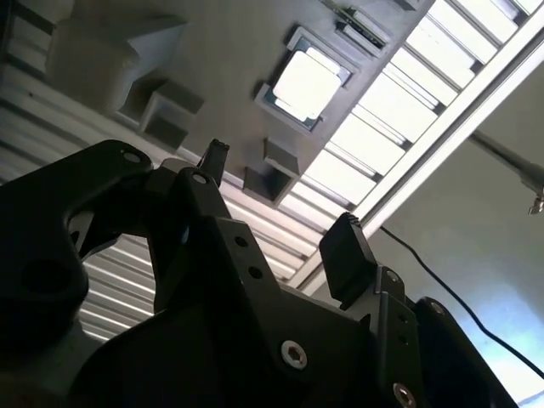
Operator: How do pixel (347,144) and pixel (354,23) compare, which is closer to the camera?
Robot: pixel (354,23)
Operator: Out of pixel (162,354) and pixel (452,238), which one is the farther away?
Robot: pixel (452,238)
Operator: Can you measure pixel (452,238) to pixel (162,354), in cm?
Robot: ~153.8 centimetres
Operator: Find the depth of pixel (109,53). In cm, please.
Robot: ~13.0 centimetres
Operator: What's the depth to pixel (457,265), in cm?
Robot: ~146.7 centimetres
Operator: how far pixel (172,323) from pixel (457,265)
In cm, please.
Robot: ~165.0 centimetres
